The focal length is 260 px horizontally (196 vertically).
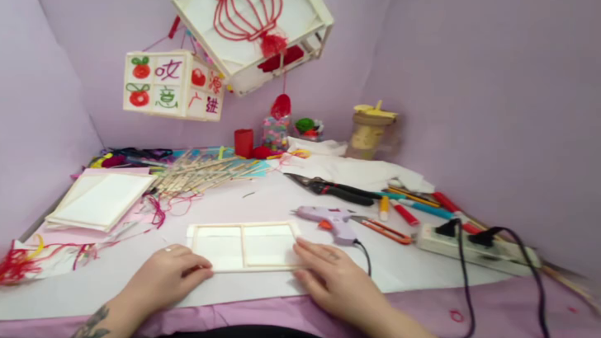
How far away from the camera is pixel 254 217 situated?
48.0 cm

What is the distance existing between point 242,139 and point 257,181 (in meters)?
0.192

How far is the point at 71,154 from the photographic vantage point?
0.505 m

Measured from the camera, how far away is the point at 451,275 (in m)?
0.420

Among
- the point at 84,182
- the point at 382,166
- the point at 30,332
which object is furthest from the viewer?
the point at 382,166

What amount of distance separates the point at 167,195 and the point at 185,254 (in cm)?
24.6

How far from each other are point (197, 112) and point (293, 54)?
0.777ft

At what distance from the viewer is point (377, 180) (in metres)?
0.643

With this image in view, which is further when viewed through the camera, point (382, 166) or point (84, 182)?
point (382, 166)

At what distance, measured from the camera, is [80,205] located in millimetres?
394

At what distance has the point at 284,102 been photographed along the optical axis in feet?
1.992

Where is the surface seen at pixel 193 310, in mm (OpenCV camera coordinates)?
(-131, 238, 289)

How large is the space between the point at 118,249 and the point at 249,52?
0.489 m

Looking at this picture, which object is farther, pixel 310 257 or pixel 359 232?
pixel 359 232

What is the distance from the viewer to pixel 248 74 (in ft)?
2.065

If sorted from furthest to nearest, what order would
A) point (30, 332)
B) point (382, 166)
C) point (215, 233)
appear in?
point (382, 166), point (215, 233), point (30, 332)

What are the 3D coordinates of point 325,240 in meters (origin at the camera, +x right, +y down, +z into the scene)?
(0.037, 0.156, 0.444)

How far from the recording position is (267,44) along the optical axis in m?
0.444

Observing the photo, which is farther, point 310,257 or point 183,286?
point 310,257

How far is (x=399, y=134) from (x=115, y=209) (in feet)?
2.147

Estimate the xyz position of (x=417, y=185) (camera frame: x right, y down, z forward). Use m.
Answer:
(0.228, 0.049, 0.625)

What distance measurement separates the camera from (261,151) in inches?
29.07

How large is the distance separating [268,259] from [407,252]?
0.210 m
